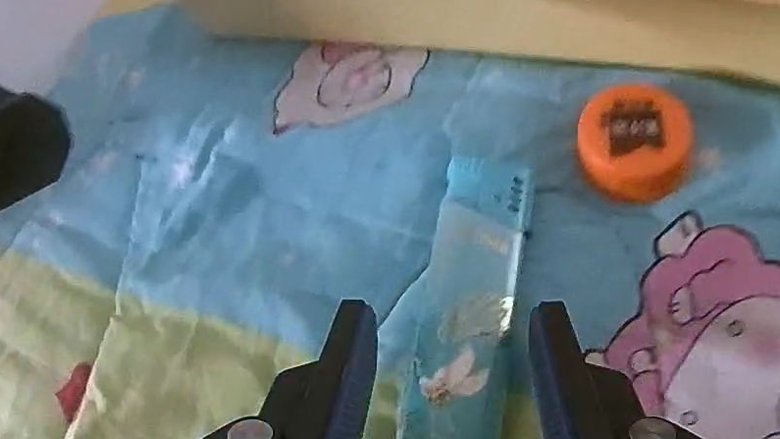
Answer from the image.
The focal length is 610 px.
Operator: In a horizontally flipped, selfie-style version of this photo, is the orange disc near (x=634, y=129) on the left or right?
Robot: left
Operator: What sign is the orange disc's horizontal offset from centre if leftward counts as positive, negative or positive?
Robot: negative
